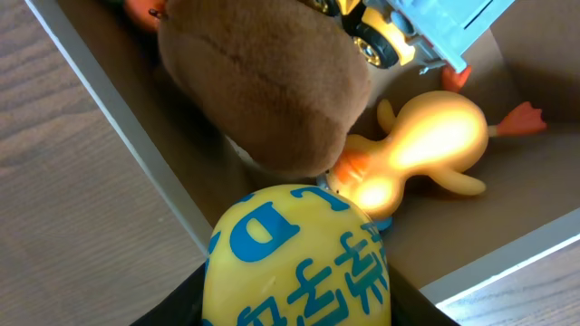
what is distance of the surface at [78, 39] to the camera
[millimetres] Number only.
108
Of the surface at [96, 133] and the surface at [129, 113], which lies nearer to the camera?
surface at [129, 113]
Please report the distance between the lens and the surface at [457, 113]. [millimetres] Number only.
148
